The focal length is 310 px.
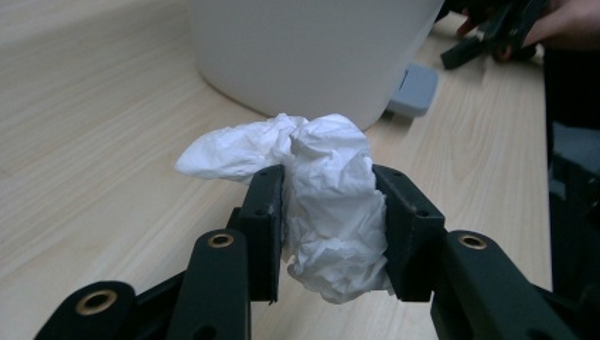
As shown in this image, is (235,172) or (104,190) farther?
(104,190)

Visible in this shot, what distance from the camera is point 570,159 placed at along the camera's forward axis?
133.4cm

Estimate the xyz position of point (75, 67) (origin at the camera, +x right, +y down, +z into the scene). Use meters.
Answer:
(-0.191, -0.088, 0.260)

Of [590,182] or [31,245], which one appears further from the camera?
[590,182]

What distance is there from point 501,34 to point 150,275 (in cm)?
38.3

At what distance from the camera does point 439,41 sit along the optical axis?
40.2 centimetres

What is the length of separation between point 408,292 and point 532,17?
1.205 ft

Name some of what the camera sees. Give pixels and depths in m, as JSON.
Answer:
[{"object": "crumpled white tissue", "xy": [326, 206], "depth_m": 0.088}, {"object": "pedal", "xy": [413, 88], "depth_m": 0.260}]

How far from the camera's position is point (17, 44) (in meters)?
0.269

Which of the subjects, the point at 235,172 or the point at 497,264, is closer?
the point at 497,264

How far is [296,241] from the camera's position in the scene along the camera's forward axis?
0.093m

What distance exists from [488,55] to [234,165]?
42.1 centimetres

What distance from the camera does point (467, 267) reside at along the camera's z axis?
6.1cm

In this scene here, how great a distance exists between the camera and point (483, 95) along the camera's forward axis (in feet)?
1.078

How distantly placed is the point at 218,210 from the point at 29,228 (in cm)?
10.1

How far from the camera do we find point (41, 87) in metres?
0.238

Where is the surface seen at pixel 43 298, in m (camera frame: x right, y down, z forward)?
(-0.123, 0.061, 0.146)

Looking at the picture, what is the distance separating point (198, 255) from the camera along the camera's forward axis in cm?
6.4
